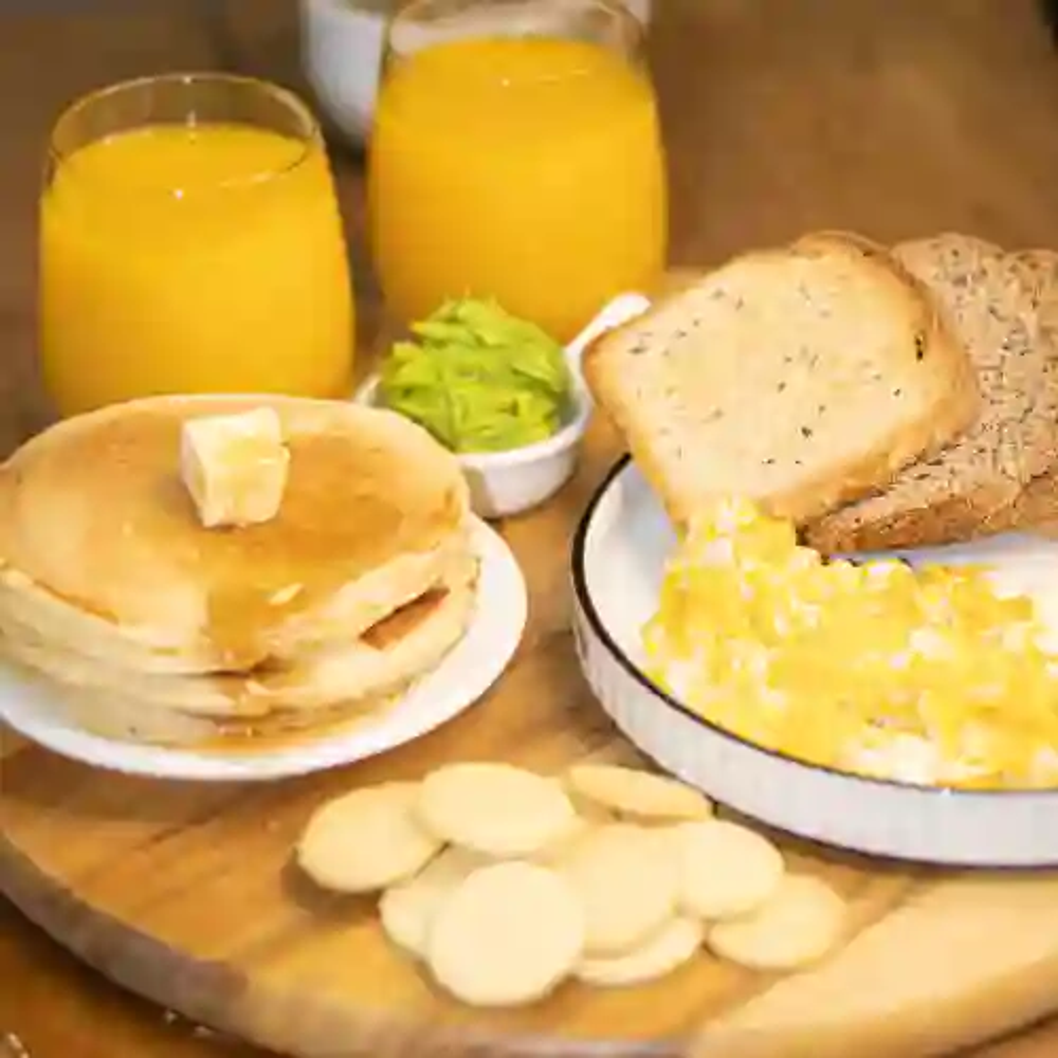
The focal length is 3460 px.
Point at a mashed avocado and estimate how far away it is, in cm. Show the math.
Location: (479, 379)
Edge pixels: (386, 362), (568, 394)
Size in the image = sqrt((568 - 386)^2 + (394 - 362)^2) = 185 px
Actual size: about 5.5 cm
Depth = focal length * actual size / size in the image = 3460 * 5.5 / 185 = 102.9 cm
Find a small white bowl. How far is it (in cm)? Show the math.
Location: (544, 455)
Edge pixels: (475, 511), (648, 299)
Size in the image = sqrt((648 - 475)^2 + (511 - 299)^2) = 274 px
Actual size: about 8.2 cm
Depth = focal length * actual size / size in the image = 3460 * 8.2 / 274 = 103.5 cm
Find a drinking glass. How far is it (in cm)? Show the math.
Location: (189, 248)
Edge pixels: (168, 79), (210, 392)
Size in the image = sqrt((210 - 168)^2 + (392 - 79)^2) = 316 px
Actual size: about 9.4 cm
Depth = focal length * actual size / size in the image = 3460 * 9.4 / 316 = 102.9 cm
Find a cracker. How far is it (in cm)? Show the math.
Location: (506, 936)
Edge pixels: (436, 978), (574, 896)
Size in the image = sqrt((574 - 436)^2 + (978 - 896)^2) = 161 px
Actual size: about 4.0 cm
Depth = focal length * actual size / size in the image = 3460 * 4.0 / 161 = 86.0 cm
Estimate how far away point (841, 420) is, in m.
1.006
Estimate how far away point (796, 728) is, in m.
0.903
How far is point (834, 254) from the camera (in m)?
1.048
